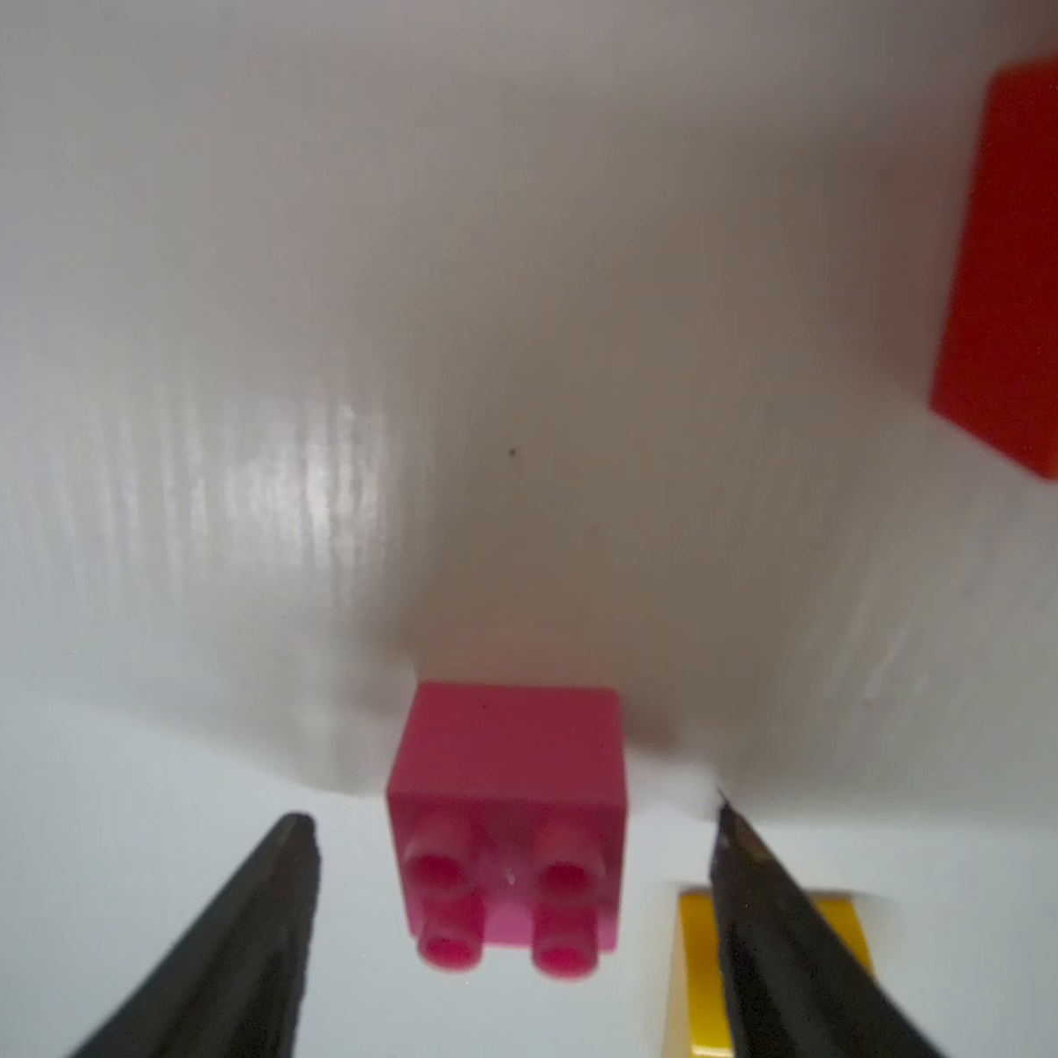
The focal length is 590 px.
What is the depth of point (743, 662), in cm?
8.9
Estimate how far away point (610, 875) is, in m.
0.08
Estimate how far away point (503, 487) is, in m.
0.08
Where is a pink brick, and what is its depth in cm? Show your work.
Location: (510, 761)
Edges: (391, 825), (625, 836)
Apparent size = √((625 - 391)² + (836 - 825)²) = 234 px
Actual size ≈ 3.2 cm
Depth = focal length × actual size / apparent size = 590 × 3.2 / 234 = 8.1 cm
